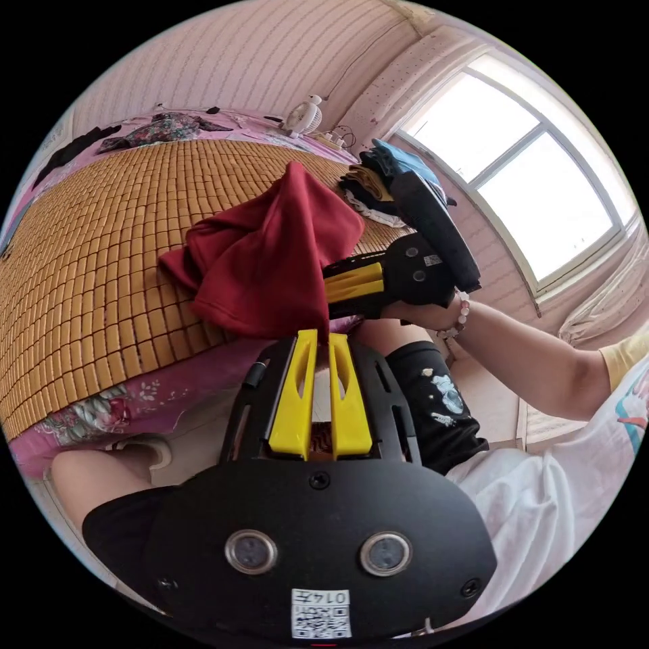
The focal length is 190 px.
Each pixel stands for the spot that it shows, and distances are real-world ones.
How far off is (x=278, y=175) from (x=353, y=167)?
0.995 ft

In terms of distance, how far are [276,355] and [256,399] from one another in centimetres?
2.8

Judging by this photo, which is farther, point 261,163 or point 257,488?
point 261,163

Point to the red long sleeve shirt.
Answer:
(270, 257)

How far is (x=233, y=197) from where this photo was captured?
1.222ft

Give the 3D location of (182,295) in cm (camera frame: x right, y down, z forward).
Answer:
(-22.1, -5.2, 23.7)

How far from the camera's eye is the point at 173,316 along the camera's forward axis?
0.721 feet

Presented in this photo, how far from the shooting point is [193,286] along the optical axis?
0.23 m

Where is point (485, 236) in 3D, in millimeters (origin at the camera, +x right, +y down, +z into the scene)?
(1309, -774, 1139)

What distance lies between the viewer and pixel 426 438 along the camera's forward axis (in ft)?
0.76

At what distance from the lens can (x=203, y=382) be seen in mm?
243

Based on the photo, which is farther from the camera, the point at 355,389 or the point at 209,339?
the point at 209,339

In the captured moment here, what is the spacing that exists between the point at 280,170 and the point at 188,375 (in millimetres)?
720

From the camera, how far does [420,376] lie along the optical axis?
0.954 feet

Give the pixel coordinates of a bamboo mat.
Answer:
[88,270]

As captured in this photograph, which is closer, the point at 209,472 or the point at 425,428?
the point at 209,472

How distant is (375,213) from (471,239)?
1.24 metres

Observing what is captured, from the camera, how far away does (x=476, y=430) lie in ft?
0.74

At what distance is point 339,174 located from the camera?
0.77m
